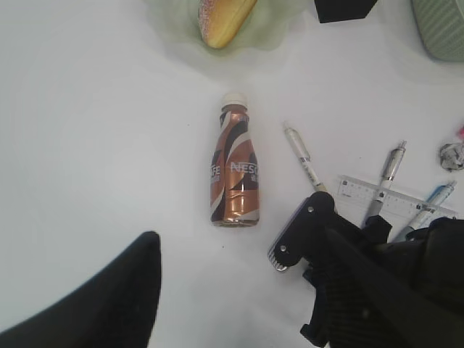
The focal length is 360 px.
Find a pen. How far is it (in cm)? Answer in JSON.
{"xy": [396, 155], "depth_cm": 47.9}
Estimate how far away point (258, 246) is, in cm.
44.5
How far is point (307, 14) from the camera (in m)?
0.523
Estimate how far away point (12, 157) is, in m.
0.437
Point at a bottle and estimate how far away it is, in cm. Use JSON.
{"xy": [234, 173], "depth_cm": 40.3}
